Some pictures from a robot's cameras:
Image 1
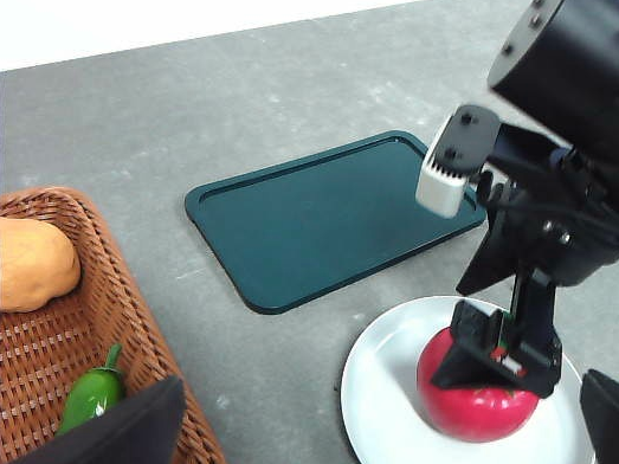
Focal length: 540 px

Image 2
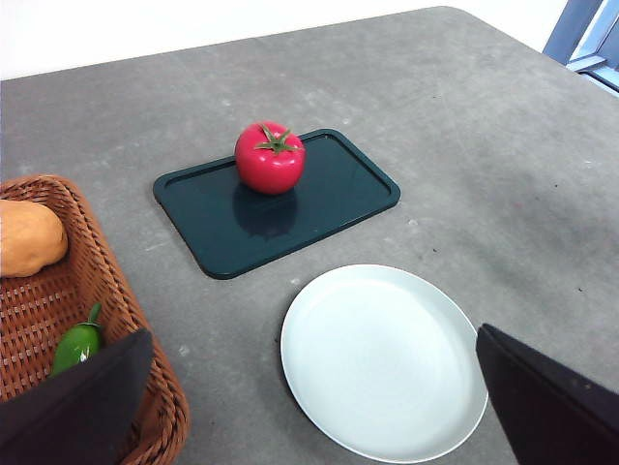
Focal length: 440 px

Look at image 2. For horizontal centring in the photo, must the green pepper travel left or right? Right
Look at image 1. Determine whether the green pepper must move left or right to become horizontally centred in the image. Right
